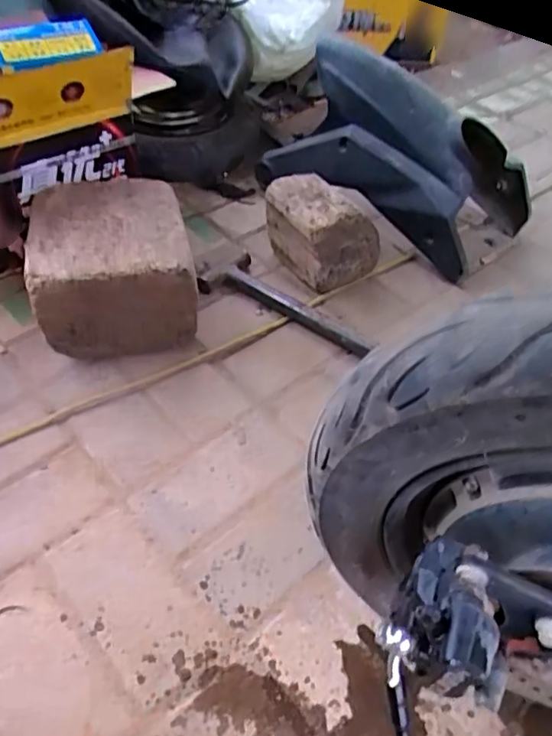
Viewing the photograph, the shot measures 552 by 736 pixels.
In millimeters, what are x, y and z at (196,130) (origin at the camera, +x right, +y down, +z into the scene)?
(-137, -410, 1003)

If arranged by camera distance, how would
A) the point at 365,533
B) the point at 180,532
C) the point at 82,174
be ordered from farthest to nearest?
the point at 82,174
the point at 180,532
the point at 365,533

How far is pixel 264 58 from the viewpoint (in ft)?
3.38

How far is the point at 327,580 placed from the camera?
579 mm

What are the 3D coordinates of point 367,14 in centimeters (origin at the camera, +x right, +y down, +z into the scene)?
(20.1, -77.8, 127.6)

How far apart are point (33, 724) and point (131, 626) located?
105 millimetres

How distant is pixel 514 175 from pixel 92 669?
34.12 inches

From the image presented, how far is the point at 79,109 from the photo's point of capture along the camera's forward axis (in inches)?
28.75

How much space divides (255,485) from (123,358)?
0.799 ft

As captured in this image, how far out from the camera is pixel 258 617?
1.820 ft

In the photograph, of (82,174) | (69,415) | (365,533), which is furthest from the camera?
(82,174)

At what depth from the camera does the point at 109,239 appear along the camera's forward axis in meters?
0.70

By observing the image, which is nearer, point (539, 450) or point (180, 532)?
point (539, 450)

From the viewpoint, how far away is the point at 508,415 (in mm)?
284

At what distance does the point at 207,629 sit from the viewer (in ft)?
1.79

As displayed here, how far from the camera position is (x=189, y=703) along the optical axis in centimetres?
50.4

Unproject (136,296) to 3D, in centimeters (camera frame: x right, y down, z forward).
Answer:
(-16.6, -8.5, 69.2)

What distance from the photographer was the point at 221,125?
100.5cm

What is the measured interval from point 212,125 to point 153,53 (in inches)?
7.75

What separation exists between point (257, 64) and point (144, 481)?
806 mm

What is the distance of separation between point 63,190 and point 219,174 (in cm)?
31.5

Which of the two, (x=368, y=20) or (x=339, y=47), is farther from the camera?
(x=368, y=20)

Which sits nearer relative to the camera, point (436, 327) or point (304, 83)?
point (436, 327)
